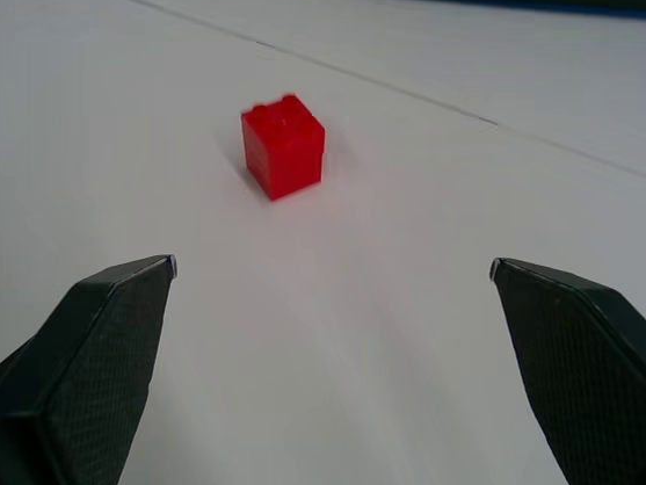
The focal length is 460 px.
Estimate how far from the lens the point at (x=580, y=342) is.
around 71 mm
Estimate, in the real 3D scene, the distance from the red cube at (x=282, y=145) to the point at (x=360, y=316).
around 89 mm
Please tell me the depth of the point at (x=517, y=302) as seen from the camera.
around 92 mm
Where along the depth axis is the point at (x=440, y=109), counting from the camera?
around 306 mm
